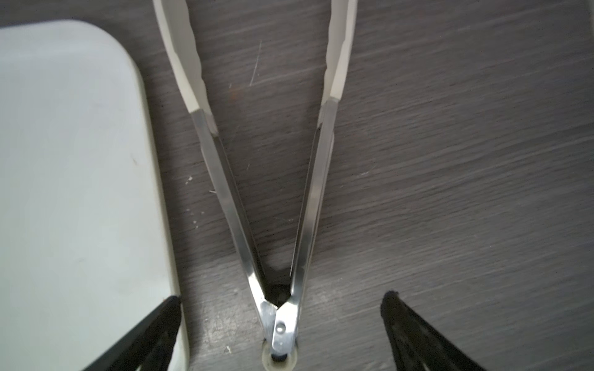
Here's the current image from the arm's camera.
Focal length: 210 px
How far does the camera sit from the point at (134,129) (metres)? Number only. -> 0.13
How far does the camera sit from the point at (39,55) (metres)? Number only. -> 0.12
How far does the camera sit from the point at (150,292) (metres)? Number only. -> 0.13
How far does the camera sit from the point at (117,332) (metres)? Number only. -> 0.13
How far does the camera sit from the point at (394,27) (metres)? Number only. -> 0.14
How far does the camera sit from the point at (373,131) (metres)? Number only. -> 0.14
